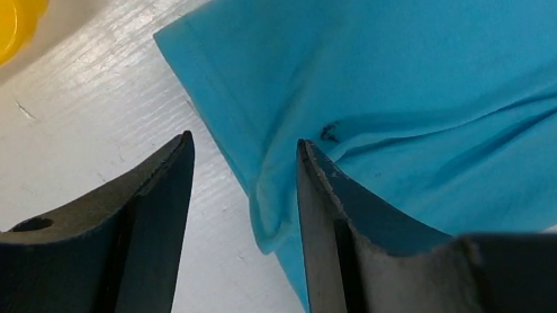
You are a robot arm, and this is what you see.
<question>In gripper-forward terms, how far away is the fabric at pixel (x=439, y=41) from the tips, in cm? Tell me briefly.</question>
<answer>8.4 cm ahead.</answer>
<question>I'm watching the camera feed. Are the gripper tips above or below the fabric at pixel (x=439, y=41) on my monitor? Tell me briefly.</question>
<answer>The gripper tips appear below the fabric at pixel (x=439, y=41) in the picture.</answer>
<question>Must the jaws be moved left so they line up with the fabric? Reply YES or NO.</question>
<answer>NO</answer>
